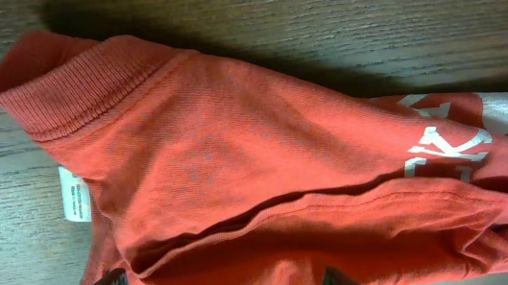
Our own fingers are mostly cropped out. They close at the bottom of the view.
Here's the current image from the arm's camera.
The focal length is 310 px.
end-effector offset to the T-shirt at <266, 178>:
Right: 1.9 centimetres, then up: 0.5 centimetres, then forward: 6.1 centimetres
